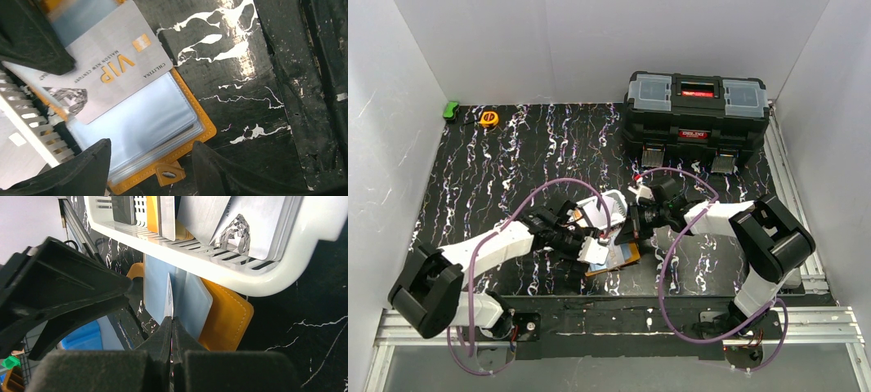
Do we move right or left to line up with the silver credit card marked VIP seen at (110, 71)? left
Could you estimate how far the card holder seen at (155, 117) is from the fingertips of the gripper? 2.8 centimeters
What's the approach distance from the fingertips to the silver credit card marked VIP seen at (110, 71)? 4.3 centimeters
